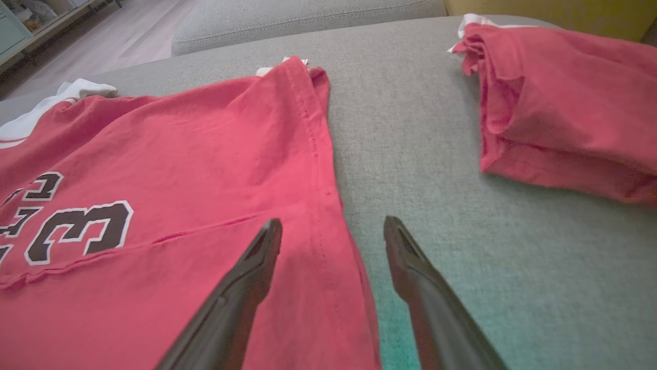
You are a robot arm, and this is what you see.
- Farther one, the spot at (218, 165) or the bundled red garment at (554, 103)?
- the spot at (218, 165)
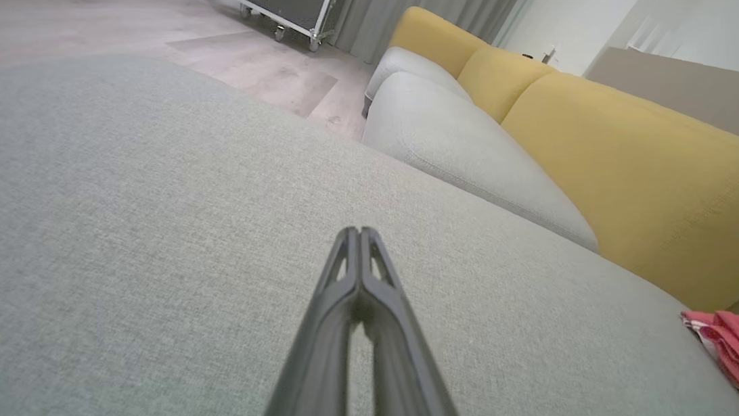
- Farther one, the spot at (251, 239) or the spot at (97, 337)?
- the spot at (251, 239)
